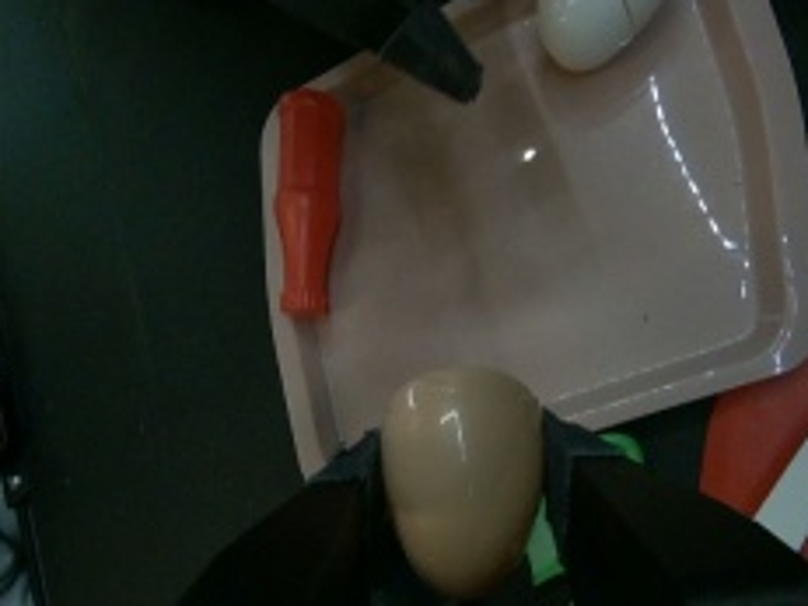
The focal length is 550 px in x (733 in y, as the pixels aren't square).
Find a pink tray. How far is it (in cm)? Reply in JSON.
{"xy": [687, 253], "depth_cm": 20.9}
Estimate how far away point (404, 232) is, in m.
0.244
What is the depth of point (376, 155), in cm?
25.1
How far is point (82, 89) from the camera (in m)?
0.312
